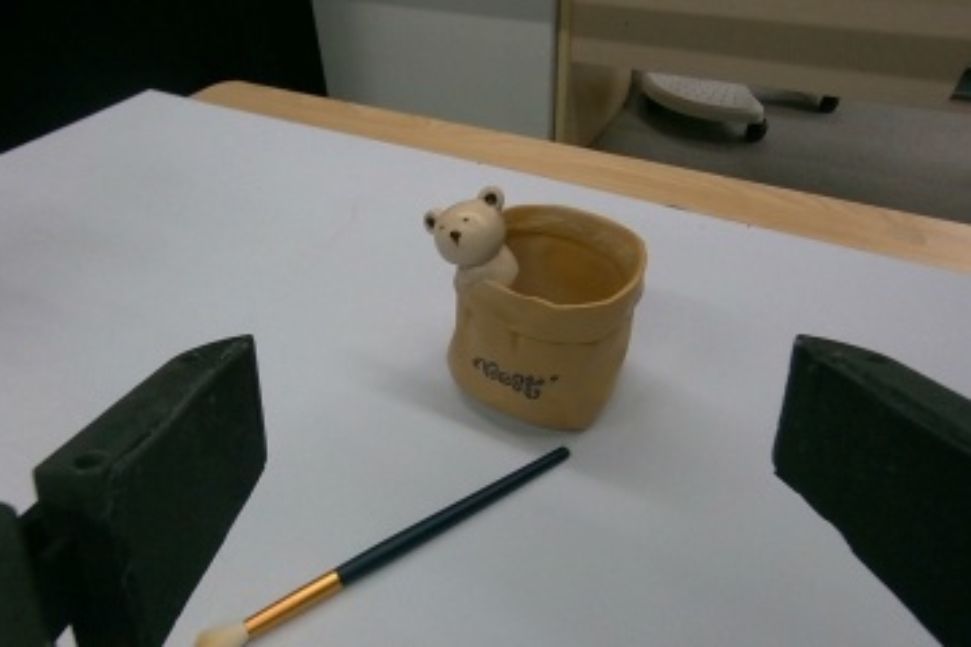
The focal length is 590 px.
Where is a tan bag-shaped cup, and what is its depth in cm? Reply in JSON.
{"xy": [546, 314], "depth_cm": 21.8}
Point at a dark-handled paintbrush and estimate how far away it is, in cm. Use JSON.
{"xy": [392, 553], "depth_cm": 22.4}
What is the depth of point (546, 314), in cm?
21.8
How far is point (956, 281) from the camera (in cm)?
32.8
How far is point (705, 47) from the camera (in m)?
1.268
